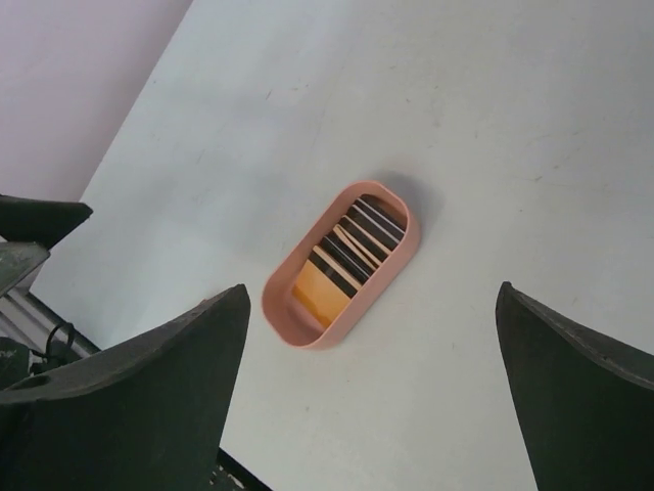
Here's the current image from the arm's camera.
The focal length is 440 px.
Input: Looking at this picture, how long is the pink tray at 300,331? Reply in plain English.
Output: Physically, the pink tray at 300,331 is about 0.192 m in length.
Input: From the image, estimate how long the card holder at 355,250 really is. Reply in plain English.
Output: At its longest, the card holder at 355,250 measures roughly 0.192 m.
